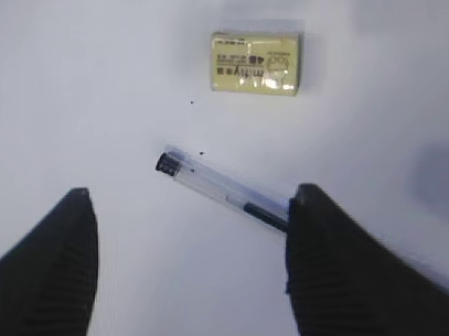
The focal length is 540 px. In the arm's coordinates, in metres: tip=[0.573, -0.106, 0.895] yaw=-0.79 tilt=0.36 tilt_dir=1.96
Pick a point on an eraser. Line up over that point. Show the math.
Eraser: pixel (255, 62)
Where the gripper would land: (258, 94)
Error right in the picture ≈ -0.001 m
Error up in the picture ≈ 0.013 m
Picture right, in the arm's axes = (cos(yaw), sin(yaw)) = (cos(-0.79), sin(-0.79)) = (0.704, -0.710)
Picture up, in the arm's axes = (-sin(yaw), cos(yaw)) = (0.710, 0.704)
Move = error right × picture right + error up × picture up = -0.001 × (0.704, -0.710) + 0.013 × (0.710, 0.704) = (0.009, 0.010) m
Target = tip + move = (0.573, -0.106) + (0.009, 0.010) = (0.582, -0.096) m
Distance to move = √(0.009² + 0.010²) = 0.013 m
Already lined up (within 0.02 m)? 0.013 < 0.02, so yes
